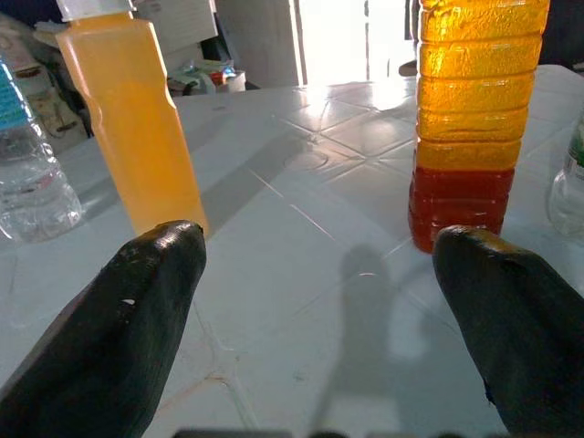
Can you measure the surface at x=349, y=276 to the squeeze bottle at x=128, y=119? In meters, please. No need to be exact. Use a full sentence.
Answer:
The vector from the surface at x=349, y=276 to the squeeze bottle at x=128, y=119 has a length of 0.16 m.
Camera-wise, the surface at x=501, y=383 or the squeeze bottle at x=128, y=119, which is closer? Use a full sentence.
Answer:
Looking at the surface at x=501, y=383 and the squeeze bottle at x=128, y=119, the camera sits closer to the surface at x=501, y=383.
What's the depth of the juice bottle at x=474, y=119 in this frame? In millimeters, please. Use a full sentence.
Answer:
The juice bottle at x=474, y=119 appears at a camera distance of 198 mm.
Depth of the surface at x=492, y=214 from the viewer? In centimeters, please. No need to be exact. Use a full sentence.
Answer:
Along the camera's viewing axis, the surface at x=492, y=214 is 22 cm out.
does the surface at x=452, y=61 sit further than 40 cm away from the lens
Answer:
Nope
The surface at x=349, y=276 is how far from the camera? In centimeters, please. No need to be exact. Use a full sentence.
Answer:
The camera sees the surface at x=349, y=276 at a depth of 23 cm.
